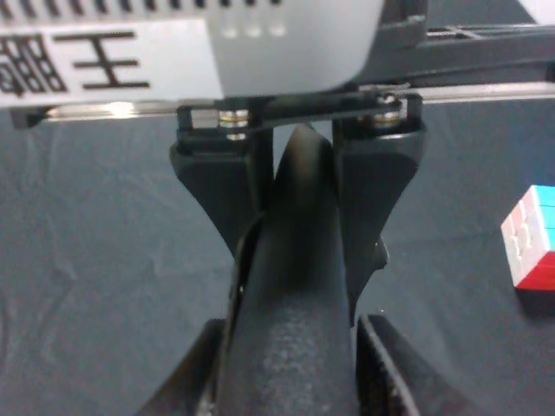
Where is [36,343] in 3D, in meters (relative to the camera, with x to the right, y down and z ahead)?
(-0.151, 0.083, 0.334)

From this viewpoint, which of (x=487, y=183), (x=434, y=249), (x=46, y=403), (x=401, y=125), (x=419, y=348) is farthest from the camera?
(x=487, y=183)

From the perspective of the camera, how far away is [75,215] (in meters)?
0.390

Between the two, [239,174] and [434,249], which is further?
[434,249]

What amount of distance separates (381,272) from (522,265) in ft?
0.327

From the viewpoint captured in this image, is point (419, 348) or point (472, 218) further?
point (472, 218)

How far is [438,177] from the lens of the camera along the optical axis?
44.7cm

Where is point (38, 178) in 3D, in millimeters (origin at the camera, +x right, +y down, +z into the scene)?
(-181, -25, 404)

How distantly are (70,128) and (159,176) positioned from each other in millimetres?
89

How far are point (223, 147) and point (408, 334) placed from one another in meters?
0.272

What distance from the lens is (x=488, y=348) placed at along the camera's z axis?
0.365 m

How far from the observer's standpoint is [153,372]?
33.2 cm

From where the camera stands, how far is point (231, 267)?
0.379m

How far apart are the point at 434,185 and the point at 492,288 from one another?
0.098 m

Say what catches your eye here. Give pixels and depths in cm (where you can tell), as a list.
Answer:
- pouch (290, 287)
- coloured puzzle cube (533, 238): 36.4 cm

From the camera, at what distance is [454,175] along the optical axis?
0.451 metres

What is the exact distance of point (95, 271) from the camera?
366 mm

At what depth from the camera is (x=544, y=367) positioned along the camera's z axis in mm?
363
